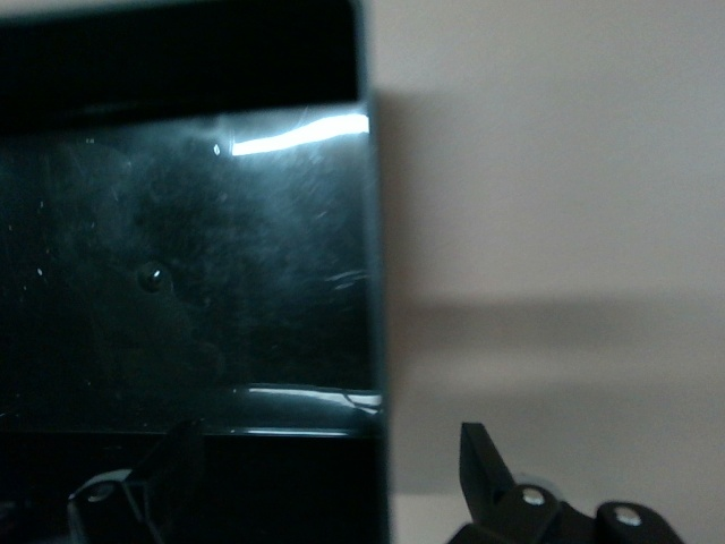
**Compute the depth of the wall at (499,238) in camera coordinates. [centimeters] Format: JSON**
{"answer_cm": 26.4}

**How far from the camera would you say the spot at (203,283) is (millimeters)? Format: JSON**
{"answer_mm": 291}

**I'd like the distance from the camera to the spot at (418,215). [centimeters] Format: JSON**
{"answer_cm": 26.9}

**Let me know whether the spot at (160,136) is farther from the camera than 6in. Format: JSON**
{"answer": true}

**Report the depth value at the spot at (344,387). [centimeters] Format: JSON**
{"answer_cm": 28.4}

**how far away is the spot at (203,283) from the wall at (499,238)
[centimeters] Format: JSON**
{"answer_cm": 19.2}

